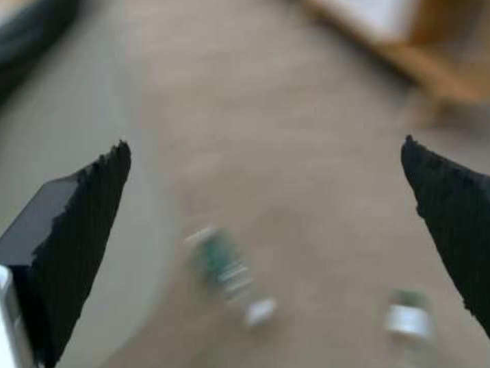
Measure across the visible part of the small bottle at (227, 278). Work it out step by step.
Real size ≈ 7.0 cm
Opposite edges: (215, 288), (246, 266)
Size in pixels = √((246 − 215)² + (288 − 266)²) = 38 px
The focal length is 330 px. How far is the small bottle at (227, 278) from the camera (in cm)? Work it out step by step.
Distance from the camera = focal length × real size / size in pixels = 330 × 7.0 / 38 = 60.8 cm
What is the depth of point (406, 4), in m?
1.161
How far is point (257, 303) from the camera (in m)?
0.618
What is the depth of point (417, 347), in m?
0.590
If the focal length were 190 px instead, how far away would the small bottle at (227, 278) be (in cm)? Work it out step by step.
Distance from the camera = focal length × real size / size in pixels = 190 × 7.0 / 38 = 35.0 cm
